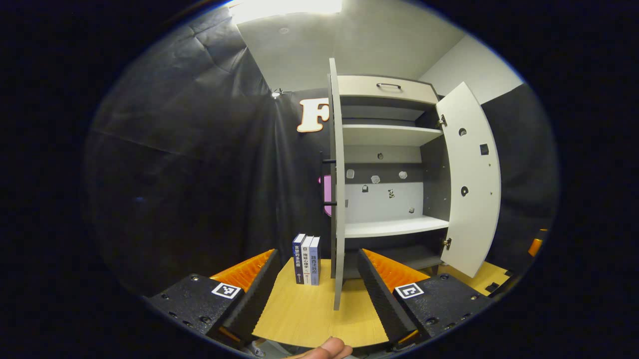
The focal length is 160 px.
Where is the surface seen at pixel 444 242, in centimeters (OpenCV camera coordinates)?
(53.1, 29.0, 47.5)

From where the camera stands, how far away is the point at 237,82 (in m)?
0.467

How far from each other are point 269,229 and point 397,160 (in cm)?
83.8

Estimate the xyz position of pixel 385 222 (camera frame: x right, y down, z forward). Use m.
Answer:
(0.322, 0.221, 0.702)

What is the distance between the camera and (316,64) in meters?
1.172

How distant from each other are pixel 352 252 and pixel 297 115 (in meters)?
1.047

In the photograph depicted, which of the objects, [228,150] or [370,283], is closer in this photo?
[370,283]

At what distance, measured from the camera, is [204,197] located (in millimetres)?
390

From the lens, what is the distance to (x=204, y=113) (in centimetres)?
34.3

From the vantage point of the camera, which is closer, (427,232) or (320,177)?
(427,232)

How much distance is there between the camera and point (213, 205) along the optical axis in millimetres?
435

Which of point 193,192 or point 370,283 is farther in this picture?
point 193,192

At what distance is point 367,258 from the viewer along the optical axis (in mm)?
127

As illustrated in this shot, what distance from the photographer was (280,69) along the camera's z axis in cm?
121.3

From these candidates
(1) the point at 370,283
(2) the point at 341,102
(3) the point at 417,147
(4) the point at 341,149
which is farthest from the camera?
(3) the point at 417,147

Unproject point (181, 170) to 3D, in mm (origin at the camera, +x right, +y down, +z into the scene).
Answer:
(-347, -32, 291)

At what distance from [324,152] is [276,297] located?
0.940 meters

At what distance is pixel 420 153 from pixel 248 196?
94.8 centimetres

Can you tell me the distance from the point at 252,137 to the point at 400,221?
0.857 m

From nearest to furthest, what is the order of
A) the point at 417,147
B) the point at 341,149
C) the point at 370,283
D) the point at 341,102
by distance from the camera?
the point at 370,283 → the point at 341,149 → the point at 341,102 → the point at 417,147

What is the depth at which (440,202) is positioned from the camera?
0.585 m

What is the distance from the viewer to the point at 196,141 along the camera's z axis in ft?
1.104
